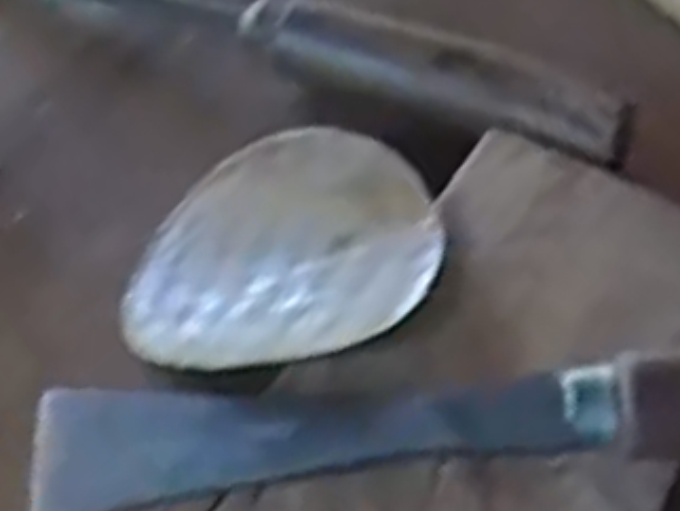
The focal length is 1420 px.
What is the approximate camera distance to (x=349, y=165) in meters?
0.419

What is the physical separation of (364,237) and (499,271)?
0.129 feet

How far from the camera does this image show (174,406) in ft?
1.207

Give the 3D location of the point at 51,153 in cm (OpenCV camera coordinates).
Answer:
(-9.2, -3.3, 45.3)

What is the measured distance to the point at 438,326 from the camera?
38.7 cm

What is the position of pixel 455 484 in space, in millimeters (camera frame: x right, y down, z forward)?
(29, 58, 361)

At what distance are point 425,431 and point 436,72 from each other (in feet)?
0.432

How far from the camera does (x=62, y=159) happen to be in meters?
0.452

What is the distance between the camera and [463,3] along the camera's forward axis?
1.627ft

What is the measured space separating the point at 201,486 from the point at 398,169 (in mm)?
112

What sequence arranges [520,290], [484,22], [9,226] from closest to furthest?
[520,290]
[9,226]
[484,22]

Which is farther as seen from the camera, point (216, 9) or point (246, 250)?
point (216, 9)

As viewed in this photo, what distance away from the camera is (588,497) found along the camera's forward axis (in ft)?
1.182

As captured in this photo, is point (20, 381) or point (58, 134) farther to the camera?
point (58, 134)

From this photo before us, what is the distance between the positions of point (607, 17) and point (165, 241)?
17.0 cm

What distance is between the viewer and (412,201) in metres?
0.405

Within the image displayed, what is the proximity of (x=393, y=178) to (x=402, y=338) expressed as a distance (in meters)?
0.053

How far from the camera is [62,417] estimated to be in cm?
36.8

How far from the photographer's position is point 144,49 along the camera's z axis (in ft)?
1.545

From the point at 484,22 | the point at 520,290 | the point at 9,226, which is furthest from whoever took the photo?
the point at 484,22

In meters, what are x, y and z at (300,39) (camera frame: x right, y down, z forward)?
(-0.013, -0.068, 0.454)

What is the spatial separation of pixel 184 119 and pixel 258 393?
0.122 meters

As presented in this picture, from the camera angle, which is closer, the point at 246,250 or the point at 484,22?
the point at 246,250
